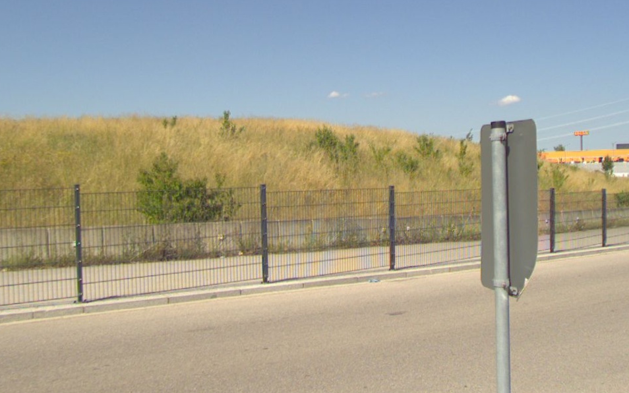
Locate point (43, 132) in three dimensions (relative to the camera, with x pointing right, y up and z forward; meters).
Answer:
(-9.73, 2.21, 23.26)

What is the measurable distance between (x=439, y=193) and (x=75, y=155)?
49.1 ft

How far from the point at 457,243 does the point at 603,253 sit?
3.97m

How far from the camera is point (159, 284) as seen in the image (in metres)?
9.35

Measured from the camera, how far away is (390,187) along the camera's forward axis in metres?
23.4

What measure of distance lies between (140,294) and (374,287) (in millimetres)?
3181

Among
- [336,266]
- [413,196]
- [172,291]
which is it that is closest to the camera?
[172,291]

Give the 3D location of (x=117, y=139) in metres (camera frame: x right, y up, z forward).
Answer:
(-7.66, 2.13, 25.30)

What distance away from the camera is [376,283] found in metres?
9.39

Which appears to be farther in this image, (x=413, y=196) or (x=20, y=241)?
(x=413, y=196)

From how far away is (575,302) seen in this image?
836 centimetres

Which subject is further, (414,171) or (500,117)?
(414,171)

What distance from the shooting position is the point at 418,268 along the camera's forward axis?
10572 millimetres

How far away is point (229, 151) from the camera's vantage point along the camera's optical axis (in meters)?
22.4

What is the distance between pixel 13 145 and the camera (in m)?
20.0

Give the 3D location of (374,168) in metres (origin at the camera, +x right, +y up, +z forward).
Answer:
(2.65, 1.21, 28.87)

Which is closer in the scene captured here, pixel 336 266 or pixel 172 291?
pixel 172 291

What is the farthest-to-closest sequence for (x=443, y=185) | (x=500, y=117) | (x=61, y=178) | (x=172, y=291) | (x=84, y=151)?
(x=443, y=185) > (x=84, y=151) > (x=61, y=178) > (x=172, y=291) > (x=500, y=117)

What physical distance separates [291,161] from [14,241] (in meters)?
13.4

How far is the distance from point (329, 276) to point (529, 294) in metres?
2.79

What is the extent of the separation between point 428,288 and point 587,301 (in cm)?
201

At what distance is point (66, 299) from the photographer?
26.7 ft

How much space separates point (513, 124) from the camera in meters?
2.88
